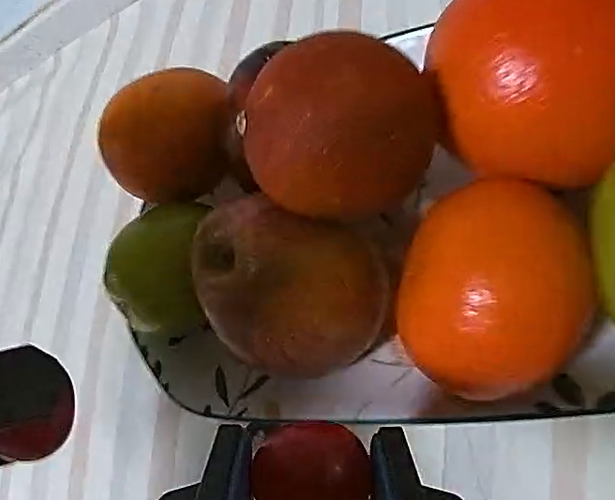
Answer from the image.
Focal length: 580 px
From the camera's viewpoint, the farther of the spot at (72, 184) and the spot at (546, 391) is the spot at (72, 184).
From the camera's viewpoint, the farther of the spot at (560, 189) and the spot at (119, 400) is the spot at (119, 400).
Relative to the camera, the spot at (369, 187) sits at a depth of 155 millimeters.
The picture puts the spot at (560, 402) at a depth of 152 millimeters.
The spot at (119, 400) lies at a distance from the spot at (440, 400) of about 178 millimeters.
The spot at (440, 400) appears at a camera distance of 173 millimeters.
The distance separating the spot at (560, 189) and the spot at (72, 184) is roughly 329 millimeters.
